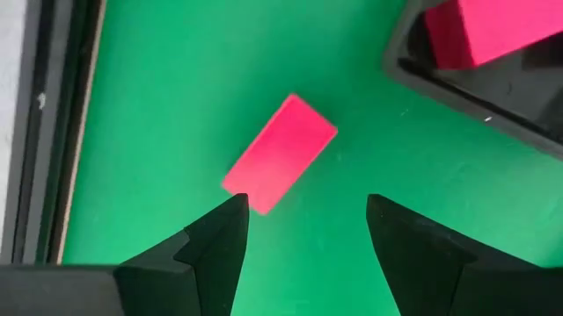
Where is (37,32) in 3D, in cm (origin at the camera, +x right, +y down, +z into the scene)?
(-12.1, -6.3, 13.8)

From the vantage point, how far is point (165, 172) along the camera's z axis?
0.601ft

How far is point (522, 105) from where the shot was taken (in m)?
0.16

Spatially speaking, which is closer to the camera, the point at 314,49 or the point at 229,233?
the point at 229,233

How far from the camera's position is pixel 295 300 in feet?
0.69

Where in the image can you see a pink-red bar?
(280,155)

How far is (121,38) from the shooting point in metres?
0.16

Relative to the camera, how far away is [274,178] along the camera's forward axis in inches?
6.32

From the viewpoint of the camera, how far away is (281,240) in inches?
7.69

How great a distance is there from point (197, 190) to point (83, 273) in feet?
0.51

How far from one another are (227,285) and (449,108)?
15.4cm

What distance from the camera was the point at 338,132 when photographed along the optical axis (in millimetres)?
171

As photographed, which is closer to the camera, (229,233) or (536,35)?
(229,233)

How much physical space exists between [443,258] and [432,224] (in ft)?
0.05

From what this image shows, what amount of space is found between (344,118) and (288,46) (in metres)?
0.05

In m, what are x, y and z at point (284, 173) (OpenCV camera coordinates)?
(0.000, 0.007, 0.160)

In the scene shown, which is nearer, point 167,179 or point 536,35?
point 536,35

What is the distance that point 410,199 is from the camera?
0.18 meters
